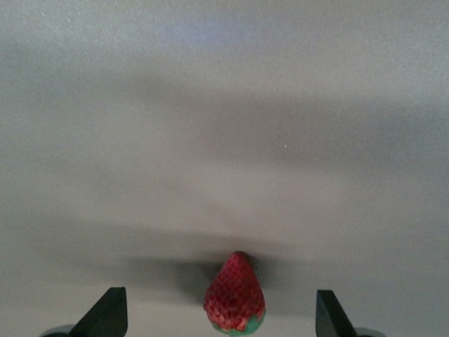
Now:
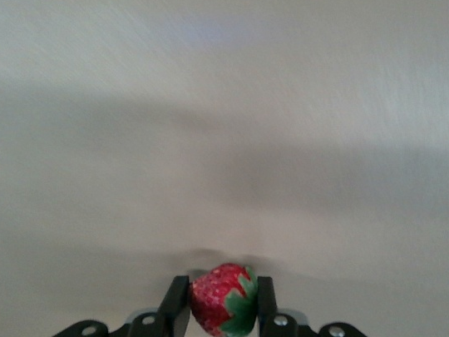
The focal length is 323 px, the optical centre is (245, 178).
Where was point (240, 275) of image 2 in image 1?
moved
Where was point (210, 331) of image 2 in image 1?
moved
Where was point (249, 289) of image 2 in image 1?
moved
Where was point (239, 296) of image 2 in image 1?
moved
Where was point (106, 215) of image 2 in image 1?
out of view
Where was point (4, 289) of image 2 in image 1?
[362, 288]
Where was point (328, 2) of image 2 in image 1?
out of view
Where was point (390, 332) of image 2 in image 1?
out of view
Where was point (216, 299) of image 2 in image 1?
moved
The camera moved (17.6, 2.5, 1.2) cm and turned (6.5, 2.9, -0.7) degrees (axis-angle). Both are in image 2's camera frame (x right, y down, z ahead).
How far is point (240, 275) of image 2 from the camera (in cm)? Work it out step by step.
Same point in image 1: it moved, so can't triangulate
Depth by eye ≈ 14.3 cm
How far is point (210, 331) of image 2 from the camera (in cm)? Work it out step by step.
Same point in image 1: it moved, so can't triangulate
Depth by eye ≈ 13.6 cm
